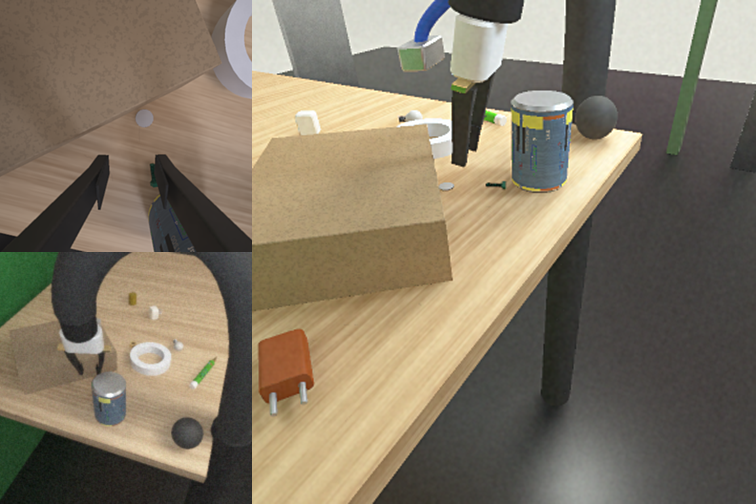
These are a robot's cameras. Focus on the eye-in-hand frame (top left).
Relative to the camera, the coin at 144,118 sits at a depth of 15.0 centimeters.
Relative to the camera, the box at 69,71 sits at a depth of 8.3 centimeters.
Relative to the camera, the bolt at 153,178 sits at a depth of 14.9 centimeters.
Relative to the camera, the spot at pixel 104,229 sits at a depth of 16.2 centimeters.
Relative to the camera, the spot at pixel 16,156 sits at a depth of 8.8 centimeters.
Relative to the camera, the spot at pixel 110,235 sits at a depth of 16.3 centimeters.
